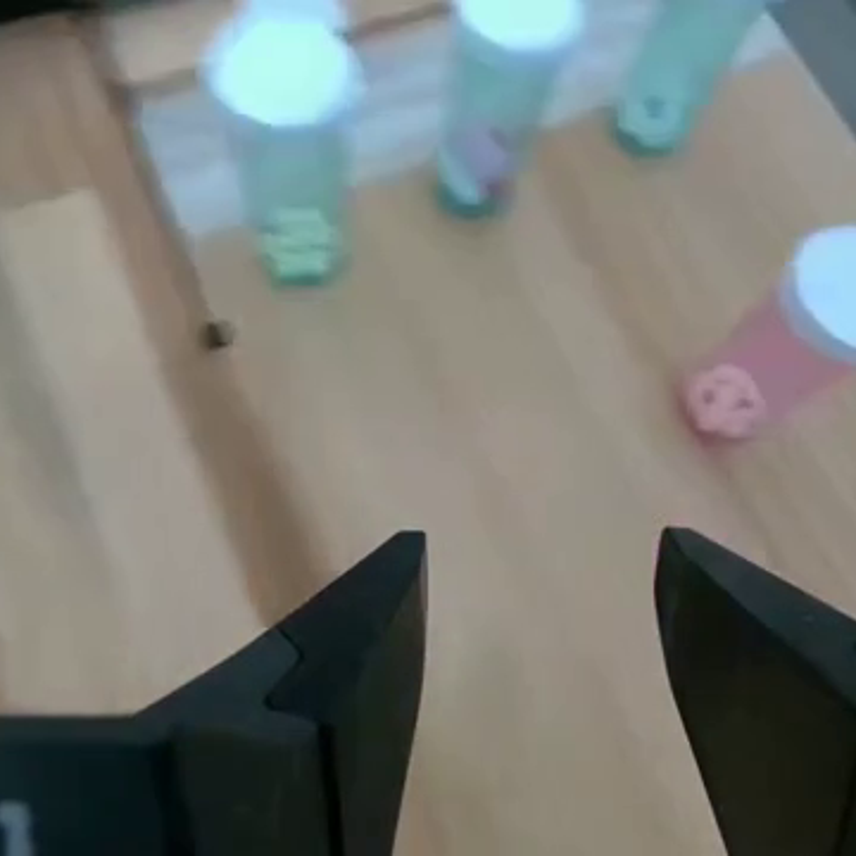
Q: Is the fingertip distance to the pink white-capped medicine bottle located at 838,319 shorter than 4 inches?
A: Yes.
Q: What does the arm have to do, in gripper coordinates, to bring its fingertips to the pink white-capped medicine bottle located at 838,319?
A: 2.2 inches to the right, 1.0 inches up, 1.6 inches forward.
